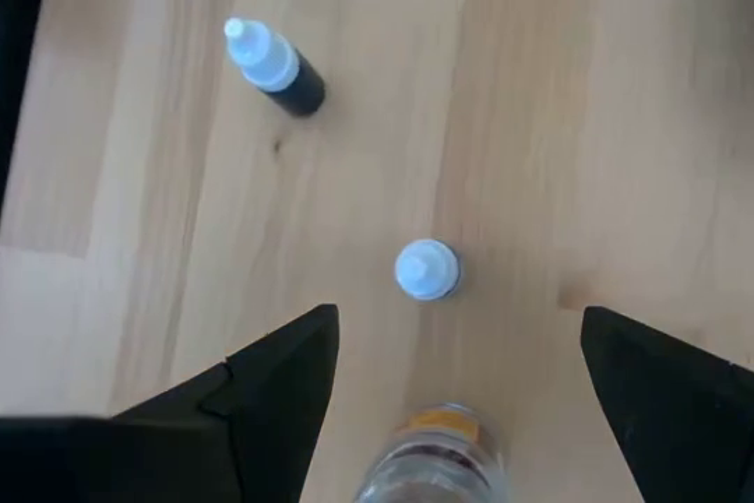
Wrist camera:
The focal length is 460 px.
[request] Is the small bottle at (425, 270) at a distance of less than 0.01 m from the tips of the gripper fingers?
[reply] Nope.
